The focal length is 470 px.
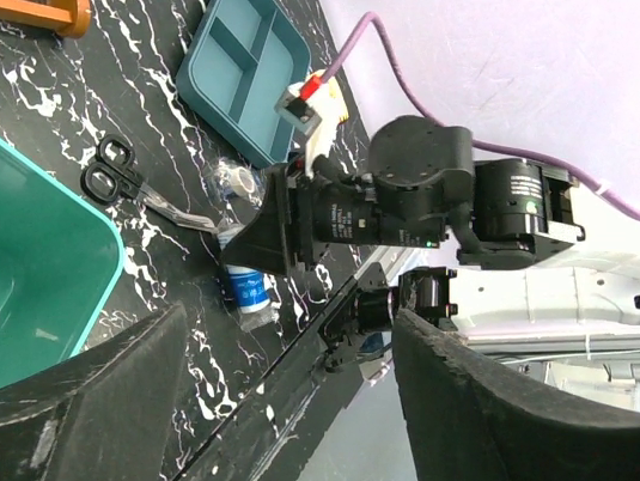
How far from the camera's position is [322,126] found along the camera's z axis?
0.386 m

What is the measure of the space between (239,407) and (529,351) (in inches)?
23.71

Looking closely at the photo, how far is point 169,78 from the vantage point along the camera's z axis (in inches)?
18.12

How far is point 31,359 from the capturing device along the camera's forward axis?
9.15 inches

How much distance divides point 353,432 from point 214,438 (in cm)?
24.7

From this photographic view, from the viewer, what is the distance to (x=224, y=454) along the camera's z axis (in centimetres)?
43.4

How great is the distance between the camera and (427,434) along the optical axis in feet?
0.358

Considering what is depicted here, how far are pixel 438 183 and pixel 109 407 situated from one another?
27.5cm

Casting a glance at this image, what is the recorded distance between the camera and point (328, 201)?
397 millimetres

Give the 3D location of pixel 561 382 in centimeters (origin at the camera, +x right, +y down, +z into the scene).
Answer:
(43.5, 25.6, 85.9)

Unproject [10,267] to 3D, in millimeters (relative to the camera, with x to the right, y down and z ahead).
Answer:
(-209, 18, 301)

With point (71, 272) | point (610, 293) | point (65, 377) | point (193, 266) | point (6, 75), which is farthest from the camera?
point (610, 293)

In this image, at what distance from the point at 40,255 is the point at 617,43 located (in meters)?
0.730

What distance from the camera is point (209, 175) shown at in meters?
0.482

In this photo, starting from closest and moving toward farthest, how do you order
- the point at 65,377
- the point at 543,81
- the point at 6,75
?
the point at 65,377, the point at 6,75, the point at 543,81

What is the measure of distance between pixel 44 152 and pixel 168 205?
0.114 meters

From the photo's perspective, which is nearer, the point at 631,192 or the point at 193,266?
the point at 193,266

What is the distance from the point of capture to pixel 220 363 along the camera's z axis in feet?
1.471

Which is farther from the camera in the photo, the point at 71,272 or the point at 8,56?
the point at 8,56

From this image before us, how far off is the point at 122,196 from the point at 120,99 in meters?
0.089

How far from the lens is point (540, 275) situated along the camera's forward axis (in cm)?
53.4

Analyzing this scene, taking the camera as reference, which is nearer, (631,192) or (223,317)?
(223,317)

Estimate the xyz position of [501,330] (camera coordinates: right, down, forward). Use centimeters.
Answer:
(33.9, 16.9, 89.0)
